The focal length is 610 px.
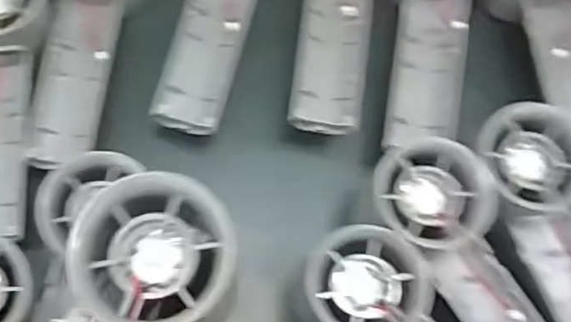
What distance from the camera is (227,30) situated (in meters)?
0.355

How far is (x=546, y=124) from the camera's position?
0.345 metres

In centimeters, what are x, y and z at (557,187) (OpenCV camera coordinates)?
(13.7, 1.5, 33.7)

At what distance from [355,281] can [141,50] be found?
19.6 centimetres

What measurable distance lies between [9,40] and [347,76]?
0.627 ft

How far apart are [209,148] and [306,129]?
6.8cm

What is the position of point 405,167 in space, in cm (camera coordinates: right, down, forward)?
(6.0, 0.5, 32.8)

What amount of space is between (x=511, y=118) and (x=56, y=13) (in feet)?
0.833

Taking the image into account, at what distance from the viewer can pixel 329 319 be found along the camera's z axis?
295 millimetres

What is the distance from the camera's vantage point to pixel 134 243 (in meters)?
0.218

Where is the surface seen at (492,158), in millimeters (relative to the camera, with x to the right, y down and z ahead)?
(103, 0, 333)

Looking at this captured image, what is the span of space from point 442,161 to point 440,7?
101 mm

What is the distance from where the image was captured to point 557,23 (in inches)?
15.19

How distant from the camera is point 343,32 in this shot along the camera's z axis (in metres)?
0.372

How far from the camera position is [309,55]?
1.200 feet

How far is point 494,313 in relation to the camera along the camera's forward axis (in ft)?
1.087

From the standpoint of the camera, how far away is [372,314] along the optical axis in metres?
0.302

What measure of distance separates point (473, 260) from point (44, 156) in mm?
231
